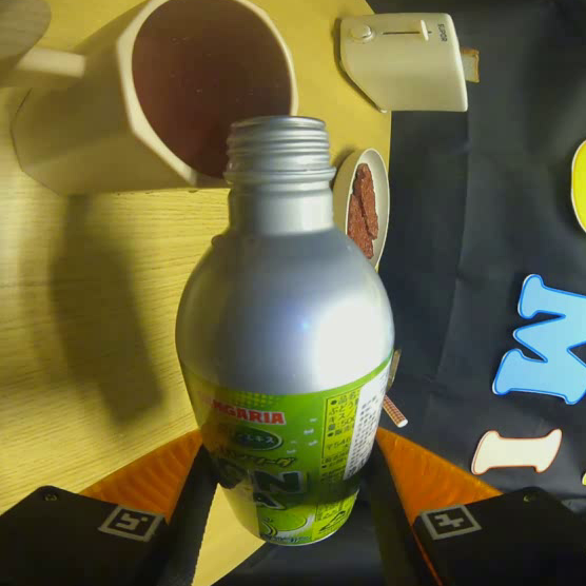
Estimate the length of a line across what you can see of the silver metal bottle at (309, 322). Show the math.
Actual size ≈ 5.7 cm
Edges: (183, 359), (388, 300)
Apparent size = √((388 − 183)² + (359 − 300)²) = 213 px
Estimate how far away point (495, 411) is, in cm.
71.2
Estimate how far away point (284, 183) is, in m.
0.078
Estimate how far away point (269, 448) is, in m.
0.089
